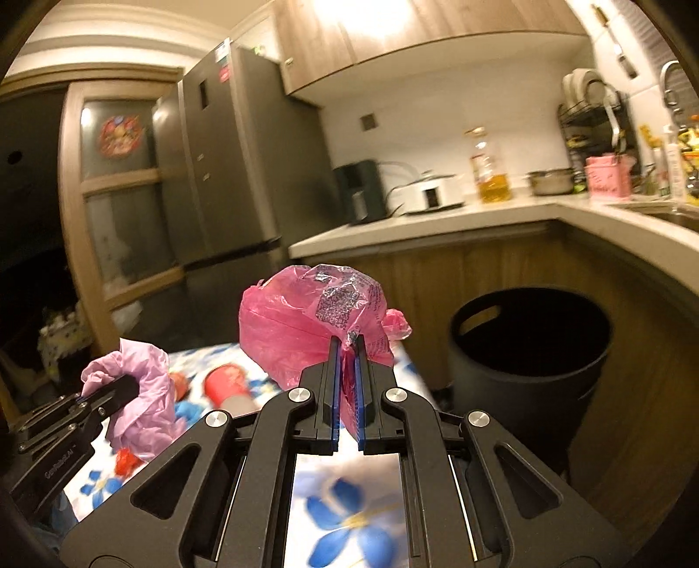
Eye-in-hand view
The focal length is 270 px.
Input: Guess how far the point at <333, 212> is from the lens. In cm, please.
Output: 138.5 cm.
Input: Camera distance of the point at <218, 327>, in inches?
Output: 49.6 in.
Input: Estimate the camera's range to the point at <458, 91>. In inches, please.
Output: 40.4 in.
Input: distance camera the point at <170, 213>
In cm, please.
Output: 117.2 cm.
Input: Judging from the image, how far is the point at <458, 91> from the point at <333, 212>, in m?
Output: 0.959 m.
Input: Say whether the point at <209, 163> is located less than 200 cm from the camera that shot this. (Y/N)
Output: Y.
